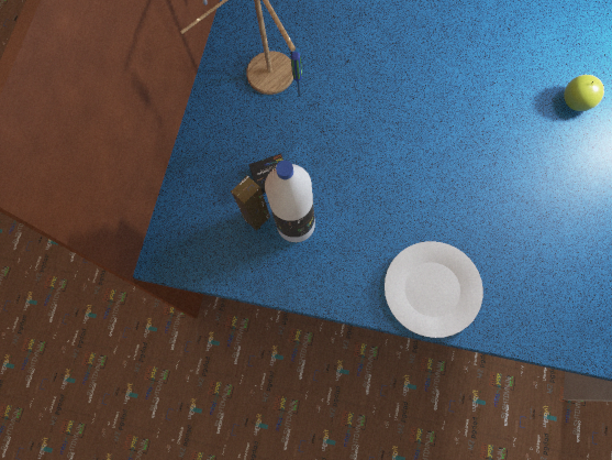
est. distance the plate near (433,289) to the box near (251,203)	0.439 m
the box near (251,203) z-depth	1.064 m
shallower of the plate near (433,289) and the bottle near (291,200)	the bottle
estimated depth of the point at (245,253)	1.195 m
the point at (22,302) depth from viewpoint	1.815 m
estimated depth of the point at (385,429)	1.637 m
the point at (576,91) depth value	1.208 m
